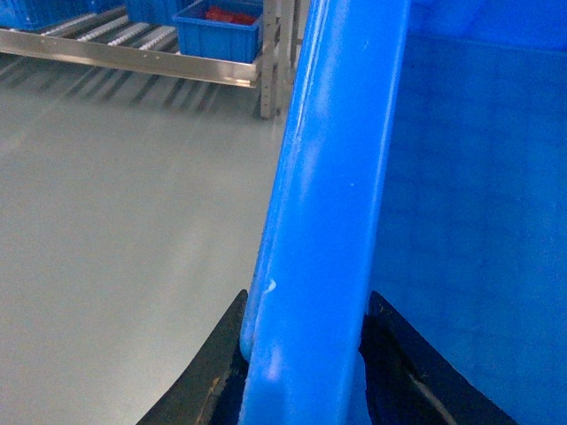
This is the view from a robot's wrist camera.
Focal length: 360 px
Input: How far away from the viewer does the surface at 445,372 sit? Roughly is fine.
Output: 7 cm
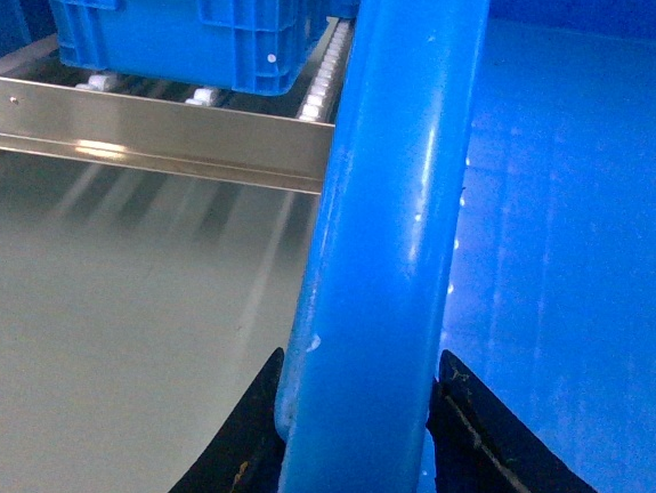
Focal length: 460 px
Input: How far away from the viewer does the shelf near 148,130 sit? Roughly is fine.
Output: 56 cm
